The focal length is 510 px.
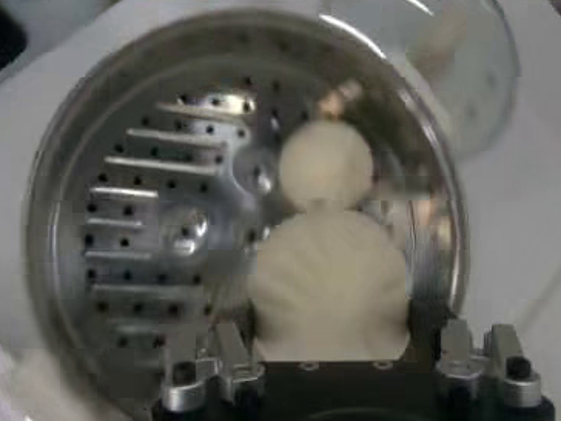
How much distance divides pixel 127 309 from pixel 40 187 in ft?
0.37

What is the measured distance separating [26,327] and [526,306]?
0.56 m

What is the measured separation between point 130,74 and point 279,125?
0.410 feet

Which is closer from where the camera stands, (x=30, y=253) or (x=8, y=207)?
(x=30, y=253)

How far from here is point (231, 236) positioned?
1.317 ft

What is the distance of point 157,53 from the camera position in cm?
35.3

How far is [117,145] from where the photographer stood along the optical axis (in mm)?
386

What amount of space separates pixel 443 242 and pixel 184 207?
200 millimetres

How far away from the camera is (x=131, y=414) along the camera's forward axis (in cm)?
34.2

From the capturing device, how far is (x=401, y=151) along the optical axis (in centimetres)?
41.5

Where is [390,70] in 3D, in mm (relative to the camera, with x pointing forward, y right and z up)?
(372, 83, 105)

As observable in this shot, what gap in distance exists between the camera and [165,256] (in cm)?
38.7

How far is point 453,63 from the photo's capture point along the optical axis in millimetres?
640

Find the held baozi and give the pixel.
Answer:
(327, 282)

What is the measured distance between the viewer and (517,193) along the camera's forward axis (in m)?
0.65

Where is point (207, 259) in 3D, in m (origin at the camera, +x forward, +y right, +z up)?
(0.395, -0.055, -0.038)

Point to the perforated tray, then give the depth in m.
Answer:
(161,222), 0.389 m

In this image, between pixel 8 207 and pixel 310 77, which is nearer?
pixel 310 77

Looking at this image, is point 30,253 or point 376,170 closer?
point 30,253
